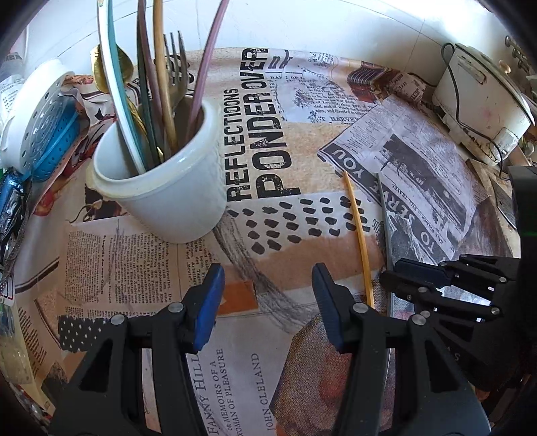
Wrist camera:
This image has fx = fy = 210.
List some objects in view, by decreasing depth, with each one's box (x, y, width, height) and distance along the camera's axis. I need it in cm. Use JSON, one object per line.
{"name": "wooden chopstick", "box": [343, 171, 32, 138], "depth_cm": 16.3}
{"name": "white ceramic pot", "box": [86, 100, 141, 143], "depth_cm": 11.6}
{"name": "purple chopstick", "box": [185, 0, 44, 145], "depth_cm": 10.0}

